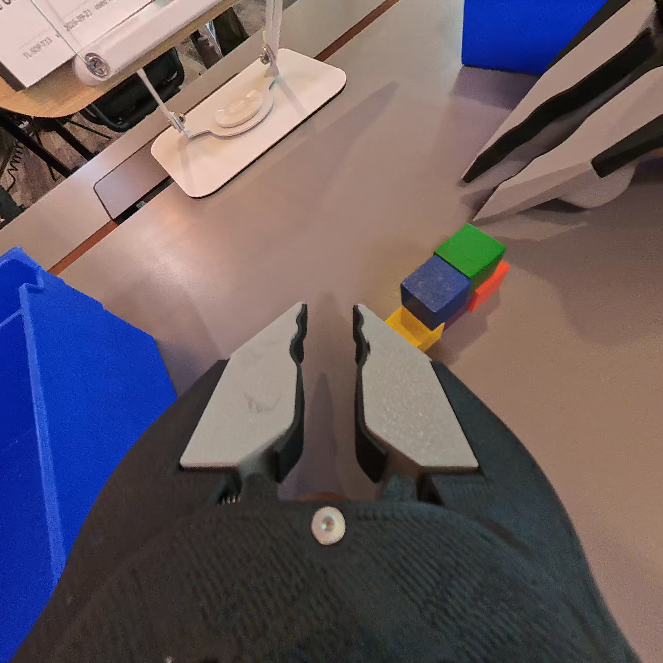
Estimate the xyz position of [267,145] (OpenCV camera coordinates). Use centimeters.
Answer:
(-6.9, -20.0, 30.0)

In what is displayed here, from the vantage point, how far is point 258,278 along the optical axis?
239mm

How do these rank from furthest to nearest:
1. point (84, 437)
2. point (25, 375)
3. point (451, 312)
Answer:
point (25, 375) > point (451, 312) > point (84, 437)

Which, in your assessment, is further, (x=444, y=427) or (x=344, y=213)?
(x=344, y=213)

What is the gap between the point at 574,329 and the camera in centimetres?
16.3

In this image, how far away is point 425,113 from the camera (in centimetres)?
26.3

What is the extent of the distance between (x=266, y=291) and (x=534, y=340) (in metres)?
0.191

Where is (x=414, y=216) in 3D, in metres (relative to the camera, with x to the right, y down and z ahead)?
(0.066, -0.092, 0.222)

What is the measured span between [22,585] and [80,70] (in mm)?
341

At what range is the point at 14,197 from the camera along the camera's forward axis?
2099mm

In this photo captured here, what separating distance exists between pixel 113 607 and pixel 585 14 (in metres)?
0.376

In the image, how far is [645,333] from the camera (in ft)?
0.503

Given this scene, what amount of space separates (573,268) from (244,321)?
9.12 inches

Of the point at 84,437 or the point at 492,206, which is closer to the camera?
the point at 84,437

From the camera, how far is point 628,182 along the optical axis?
0.518 feet

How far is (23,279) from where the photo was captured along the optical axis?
16.7cm

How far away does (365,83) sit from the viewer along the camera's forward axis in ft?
0.996
